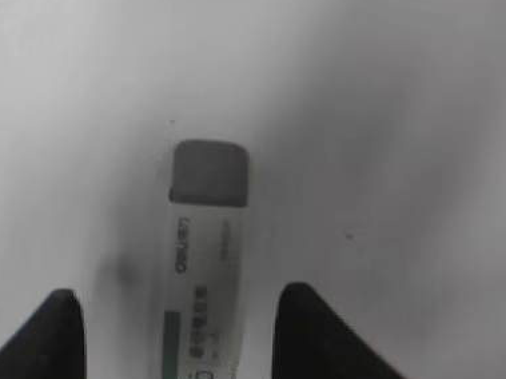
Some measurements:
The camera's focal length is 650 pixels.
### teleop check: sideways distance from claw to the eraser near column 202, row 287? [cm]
0.4 cm right

